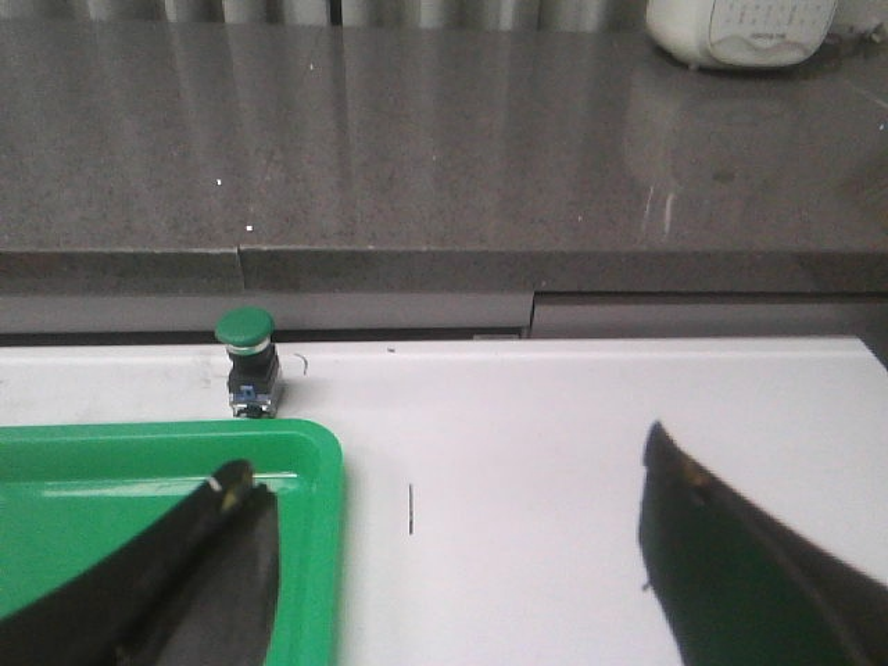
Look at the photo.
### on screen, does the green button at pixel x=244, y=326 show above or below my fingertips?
The green button at pixel x=244, y=326 appears above the fingertips in the shot.

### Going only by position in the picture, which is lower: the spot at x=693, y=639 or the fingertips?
The spot at x=693, y=639 is lower in the picture.

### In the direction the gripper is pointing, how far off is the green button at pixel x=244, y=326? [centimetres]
In the pointing direction, the distance still to close between the jaws and the green button at pixel x=244, y=326 is 33.1 cm.

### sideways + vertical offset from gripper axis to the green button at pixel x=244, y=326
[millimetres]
The alignment correction needed for the green button at pixel x=244, y=326 in the gripper's frame is 137 mm to the left and 97 mm down.

